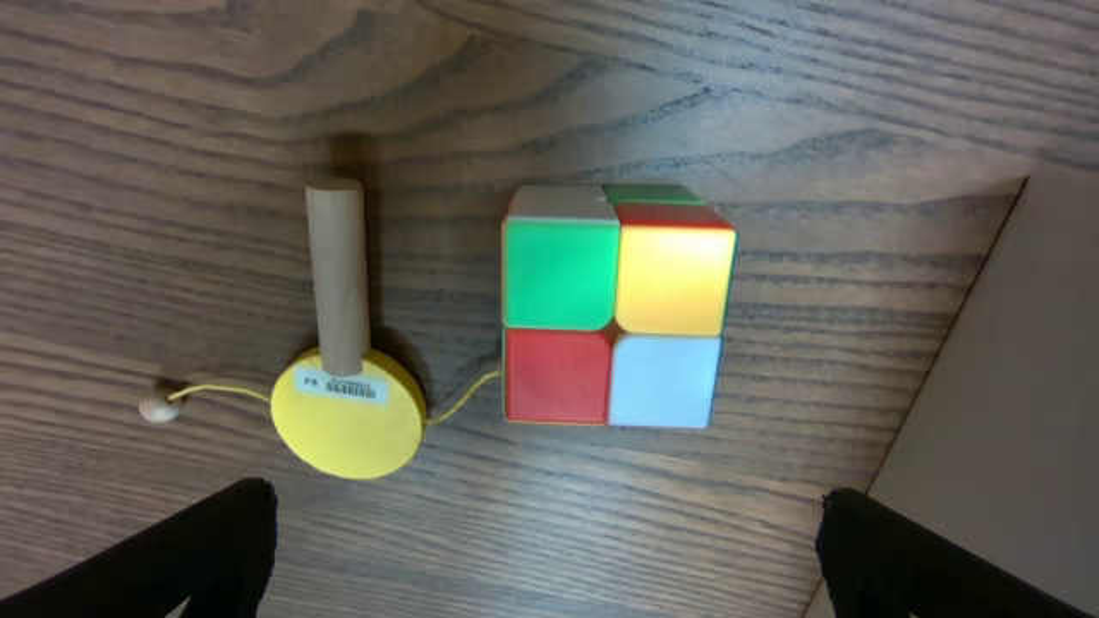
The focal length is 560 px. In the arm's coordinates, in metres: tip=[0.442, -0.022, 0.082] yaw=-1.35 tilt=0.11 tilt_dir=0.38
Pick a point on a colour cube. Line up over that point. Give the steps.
Colour cube: pixel (620, 249)
Going straight down, the gripper lands at: (550, 401)
Offset right in the image ≈ 0.014 m
Offset up in the image ≈ 0.037 m
Image right, in the arm's axes = (cos(yaw), sin(yaw)) = (cos(-1.35), sin(-1.35)) = (0.219, -0.976)
Image up, in the arm's axes = (-sin(yaw), cos(yaw)) = (0.976, 0.219)
Move = offset right × image right + offset up × image up = 0.014 × (0.219, -0.976) + 0.037 × (0.976, 0.219) = (0.039, -0.006) m
New position = tip + move = (0.442, -0.022) + (0.039, -0.006) = (0.481, -0.028) m
Distance to move = √(0.039² + (-0.006)²) = 0.039 m
Lined up before the move (within 0.02 m)? 0.039 ≥ 0.02, so no
